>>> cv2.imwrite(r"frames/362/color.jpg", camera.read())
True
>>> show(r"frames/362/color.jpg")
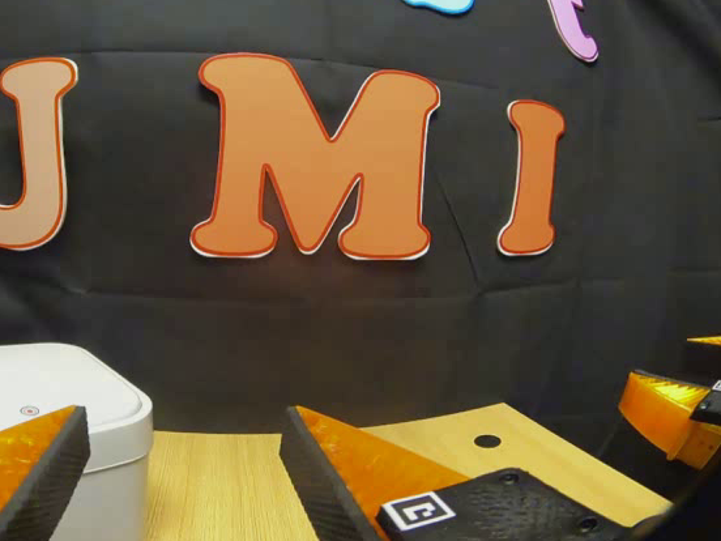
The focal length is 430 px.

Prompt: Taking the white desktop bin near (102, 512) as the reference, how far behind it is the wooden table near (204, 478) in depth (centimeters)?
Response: 30.4

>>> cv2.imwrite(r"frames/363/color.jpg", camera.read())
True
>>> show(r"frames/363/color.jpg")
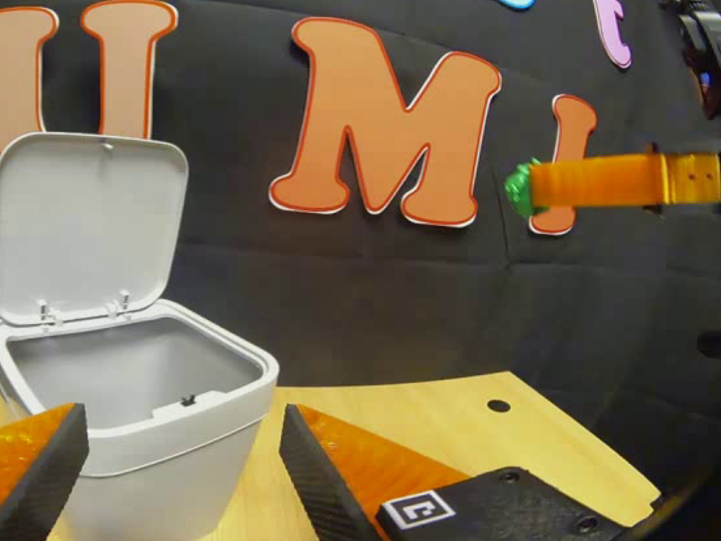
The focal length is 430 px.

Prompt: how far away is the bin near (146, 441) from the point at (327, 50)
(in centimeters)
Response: 55.4

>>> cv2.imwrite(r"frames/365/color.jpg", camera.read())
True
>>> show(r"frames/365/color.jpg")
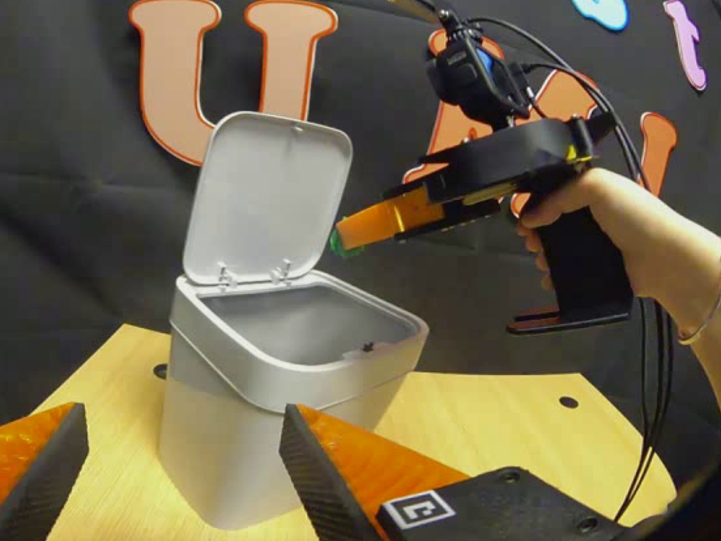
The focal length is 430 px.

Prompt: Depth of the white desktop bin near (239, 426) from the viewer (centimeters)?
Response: 33.5

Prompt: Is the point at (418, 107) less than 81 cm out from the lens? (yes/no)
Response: Yes

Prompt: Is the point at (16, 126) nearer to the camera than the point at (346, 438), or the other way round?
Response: point at (346, 438)

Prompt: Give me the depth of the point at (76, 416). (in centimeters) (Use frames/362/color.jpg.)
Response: 11.6

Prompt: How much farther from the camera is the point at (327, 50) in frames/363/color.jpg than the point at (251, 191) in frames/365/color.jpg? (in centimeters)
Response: 9.4

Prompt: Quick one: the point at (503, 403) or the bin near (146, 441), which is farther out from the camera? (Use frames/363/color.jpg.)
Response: point at (503, 403)

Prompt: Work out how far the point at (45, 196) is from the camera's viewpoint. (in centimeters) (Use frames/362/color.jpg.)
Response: 43.5

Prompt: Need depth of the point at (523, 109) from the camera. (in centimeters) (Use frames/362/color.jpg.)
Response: 67.4

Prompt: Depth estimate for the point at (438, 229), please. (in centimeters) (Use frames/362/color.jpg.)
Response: 67.1

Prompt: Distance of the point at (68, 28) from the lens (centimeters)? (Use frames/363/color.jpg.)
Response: 37.2

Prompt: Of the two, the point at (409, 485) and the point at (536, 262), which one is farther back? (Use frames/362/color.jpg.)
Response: point at (536, 262)

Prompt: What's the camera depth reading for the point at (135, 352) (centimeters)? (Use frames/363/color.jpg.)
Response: 43.3

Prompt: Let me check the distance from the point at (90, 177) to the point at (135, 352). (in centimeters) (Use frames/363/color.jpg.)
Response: 24.9

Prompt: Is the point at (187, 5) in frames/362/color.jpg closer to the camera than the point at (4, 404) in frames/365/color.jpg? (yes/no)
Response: Yes

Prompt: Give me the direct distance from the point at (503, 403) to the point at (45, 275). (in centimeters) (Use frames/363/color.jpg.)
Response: 90.5

